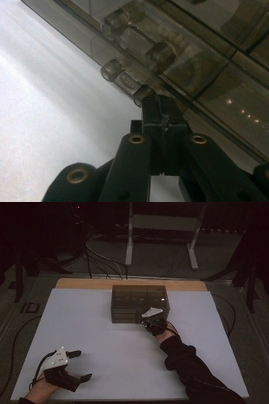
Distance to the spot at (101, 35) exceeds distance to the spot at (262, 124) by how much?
33 millimeters.
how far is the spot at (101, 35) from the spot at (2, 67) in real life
72 millimeters.
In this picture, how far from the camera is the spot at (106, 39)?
100 millimeters.
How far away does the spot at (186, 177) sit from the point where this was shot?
68 millimeters.
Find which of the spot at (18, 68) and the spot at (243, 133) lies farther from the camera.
The spot at (18, 68).
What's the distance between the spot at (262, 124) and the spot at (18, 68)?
143 millimeters.
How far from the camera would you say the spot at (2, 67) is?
122 millimeters.
